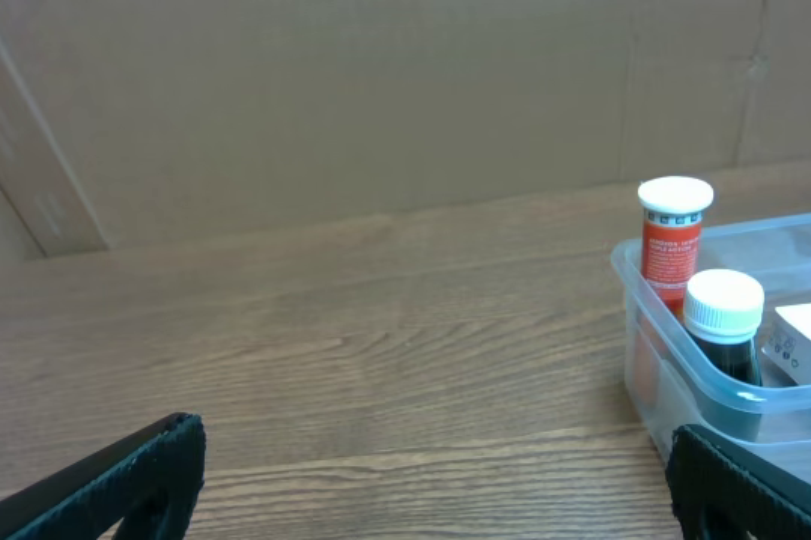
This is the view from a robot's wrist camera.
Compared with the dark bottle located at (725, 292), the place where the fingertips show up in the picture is lower.
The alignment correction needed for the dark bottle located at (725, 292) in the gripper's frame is 12.3 cm to the right and 2.6 cm down.
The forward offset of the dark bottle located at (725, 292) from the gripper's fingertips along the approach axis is 11.0 cm.
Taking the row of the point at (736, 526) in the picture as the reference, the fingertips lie above it.
